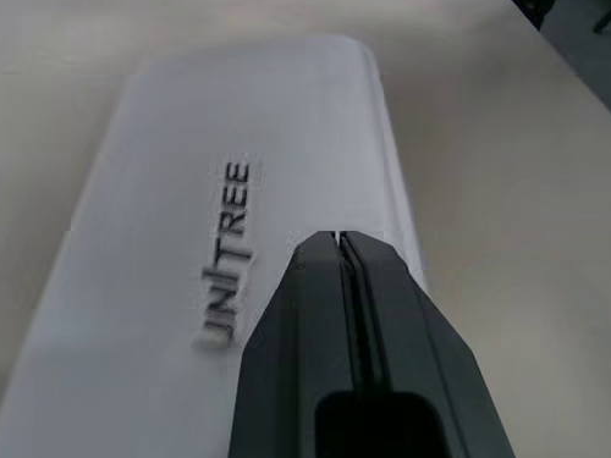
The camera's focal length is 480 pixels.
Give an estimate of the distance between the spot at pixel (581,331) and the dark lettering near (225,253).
0.093 m
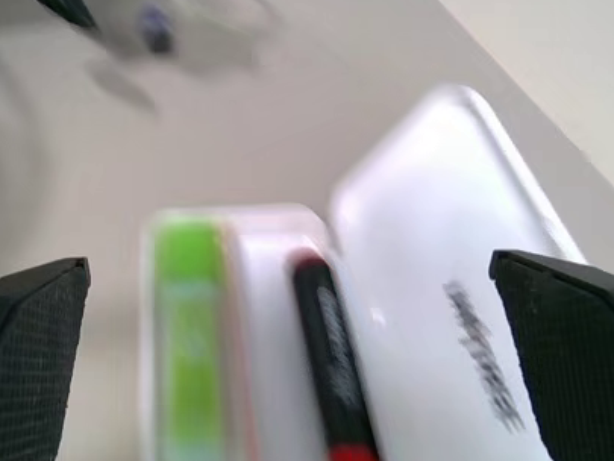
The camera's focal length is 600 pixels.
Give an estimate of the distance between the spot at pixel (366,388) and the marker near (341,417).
0.019 m
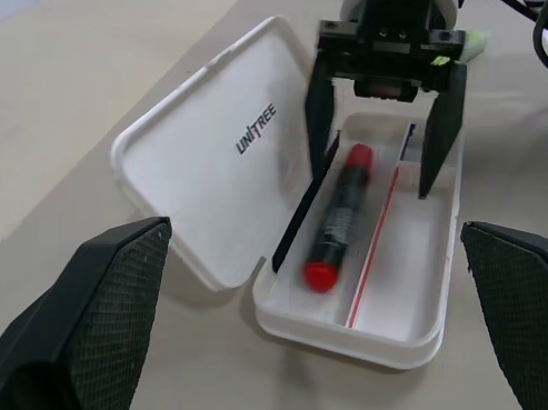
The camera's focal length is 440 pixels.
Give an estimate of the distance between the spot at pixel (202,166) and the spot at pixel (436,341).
0.132 m
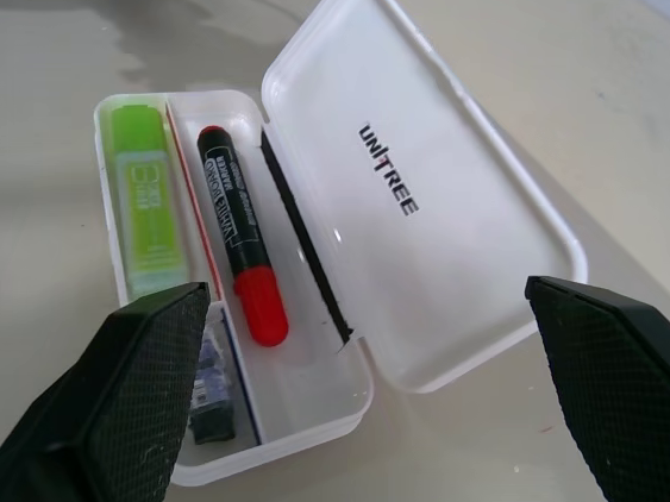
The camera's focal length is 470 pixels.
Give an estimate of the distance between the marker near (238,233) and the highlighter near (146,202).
0.046 m
